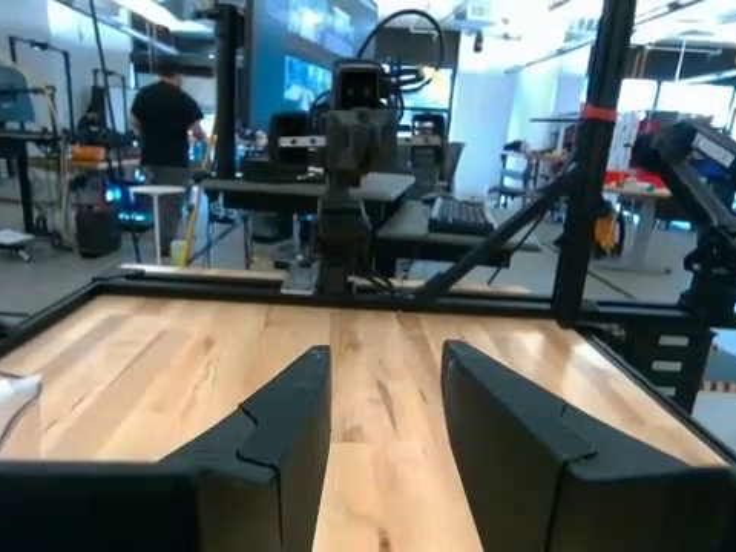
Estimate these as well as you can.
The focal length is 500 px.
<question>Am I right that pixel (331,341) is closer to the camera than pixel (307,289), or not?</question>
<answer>yes</answer>
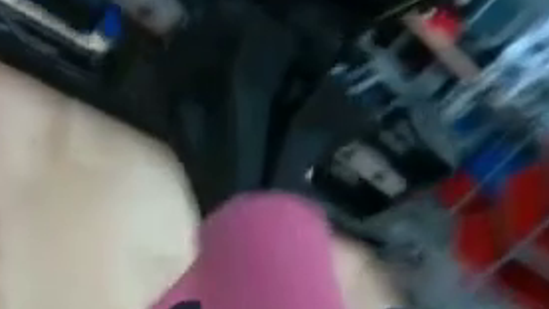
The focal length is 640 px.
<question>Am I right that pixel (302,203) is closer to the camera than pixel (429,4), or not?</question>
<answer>yes</answer>
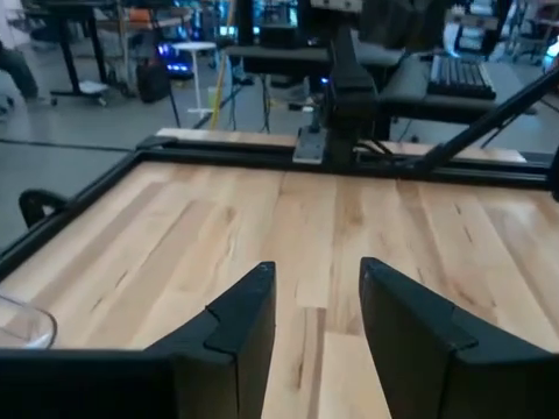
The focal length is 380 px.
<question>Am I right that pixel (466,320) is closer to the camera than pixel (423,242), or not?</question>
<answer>yes</answer>
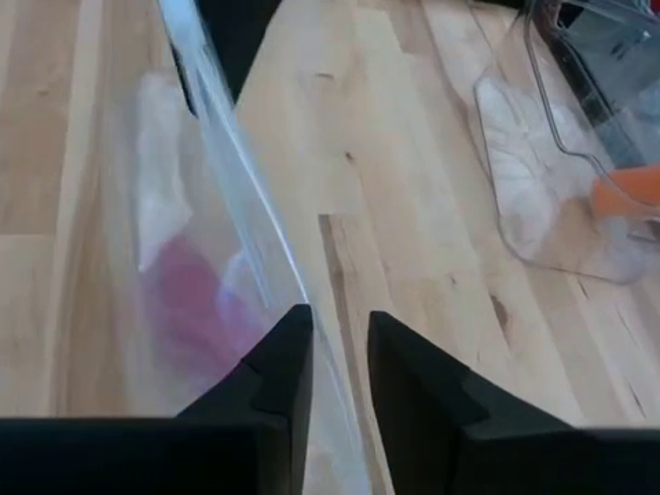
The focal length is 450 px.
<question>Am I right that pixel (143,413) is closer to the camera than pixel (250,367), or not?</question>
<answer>no</answer>
